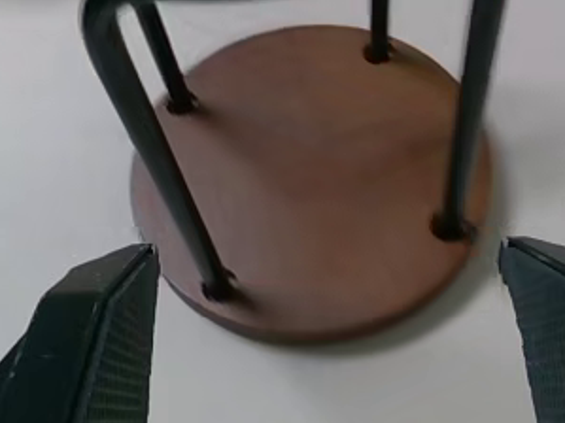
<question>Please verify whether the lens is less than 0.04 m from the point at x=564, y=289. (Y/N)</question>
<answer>N</answer>
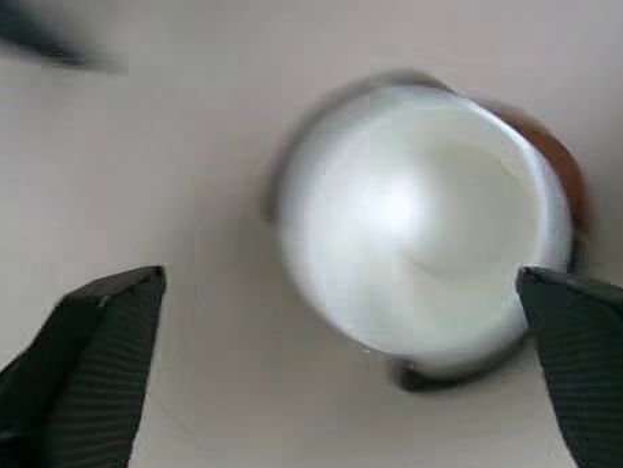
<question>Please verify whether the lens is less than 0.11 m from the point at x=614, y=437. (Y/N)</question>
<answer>Y</answer>
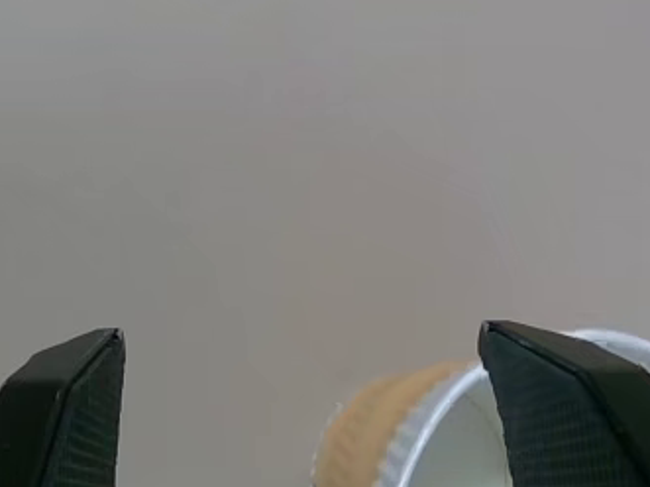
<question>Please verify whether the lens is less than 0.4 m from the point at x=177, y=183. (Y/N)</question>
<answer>Y</answer>
